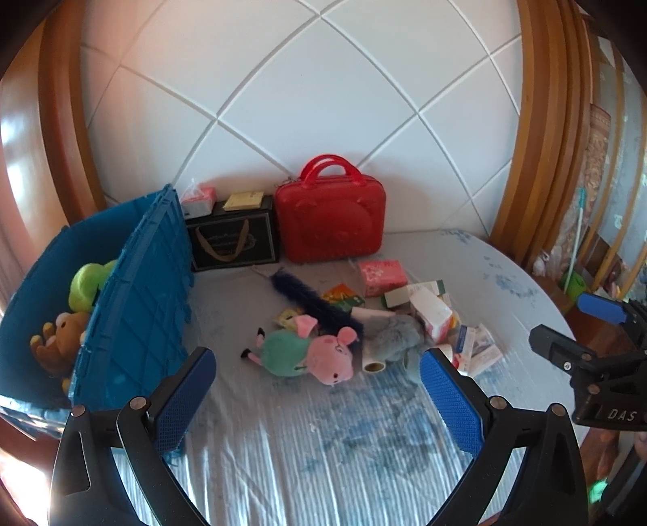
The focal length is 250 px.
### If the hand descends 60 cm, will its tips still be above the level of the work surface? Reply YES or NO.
NO.

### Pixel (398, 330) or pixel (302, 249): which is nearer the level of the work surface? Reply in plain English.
It's pixel (302, 249).

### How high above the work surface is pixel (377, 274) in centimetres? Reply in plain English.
It's 5.1 cm up.

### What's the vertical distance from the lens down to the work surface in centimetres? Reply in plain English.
The camera is at 46.4 cm.

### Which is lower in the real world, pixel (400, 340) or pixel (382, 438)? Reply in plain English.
It's pixel (382, 438).

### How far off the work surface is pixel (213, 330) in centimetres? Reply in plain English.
Its height is 0.0 cm.

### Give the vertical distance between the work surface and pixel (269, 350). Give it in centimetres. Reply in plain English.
Its height is 6.7 cm.

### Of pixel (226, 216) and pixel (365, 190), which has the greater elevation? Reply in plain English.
Pixel (365, 190) is higher.

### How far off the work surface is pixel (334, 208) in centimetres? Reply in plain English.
Its height is 18.6 cm.

